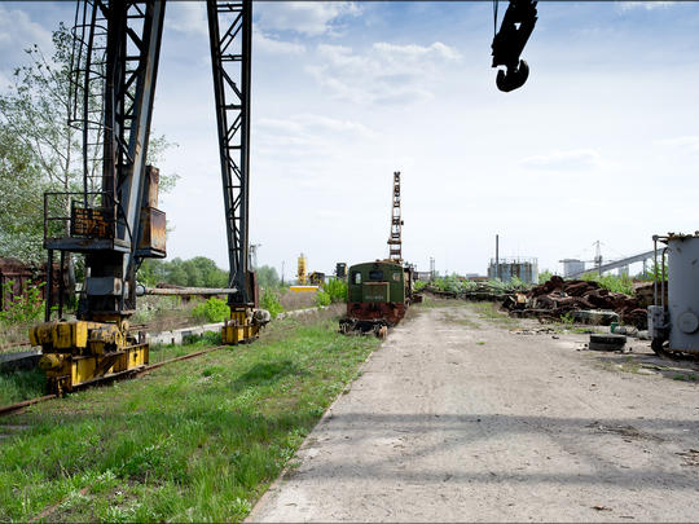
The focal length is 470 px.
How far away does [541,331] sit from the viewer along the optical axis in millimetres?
15907

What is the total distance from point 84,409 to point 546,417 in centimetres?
620

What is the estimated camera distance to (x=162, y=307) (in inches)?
793

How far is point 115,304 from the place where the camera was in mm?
8797

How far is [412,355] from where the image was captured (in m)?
11.1

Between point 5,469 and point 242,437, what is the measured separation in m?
2.14

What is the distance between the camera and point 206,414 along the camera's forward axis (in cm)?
588

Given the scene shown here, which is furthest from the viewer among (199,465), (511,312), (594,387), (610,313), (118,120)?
(511,312)

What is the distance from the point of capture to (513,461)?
4.40 m

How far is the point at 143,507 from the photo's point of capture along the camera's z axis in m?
3.53

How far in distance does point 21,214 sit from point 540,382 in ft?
65.0

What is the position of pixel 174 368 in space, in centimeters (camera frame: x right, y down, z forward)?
(-358, 217, 959)

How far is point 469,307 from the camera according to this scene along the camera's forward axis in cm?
3019

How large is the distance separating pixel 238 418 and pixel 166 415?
37.4 inches

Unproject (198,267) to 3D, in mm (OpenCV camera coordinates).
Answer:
(-15111, 537, 47032)

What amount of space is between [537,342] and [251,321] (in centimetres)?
833

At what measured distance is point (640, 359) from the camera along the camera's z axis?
9.99m

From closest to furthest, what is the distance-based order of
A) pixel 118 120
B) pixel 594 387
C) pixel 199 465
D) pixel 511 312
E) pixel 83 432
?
pixel 199 465 → pixel 83 432 → pixel 594 387 → pixel 118 120 → pixel 511 312

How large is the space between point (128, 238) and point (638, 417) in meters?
8.79

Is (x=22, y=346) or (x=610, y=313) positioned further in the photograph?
(x=610, y=313)

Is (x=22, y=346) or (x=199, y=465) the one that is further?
(x=22, y=346)

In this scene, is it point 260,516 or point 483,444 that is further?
point 483,444

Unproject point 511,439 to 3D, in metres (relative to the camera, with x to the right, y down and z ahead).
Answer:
(1.76, 1.92, 5.02)
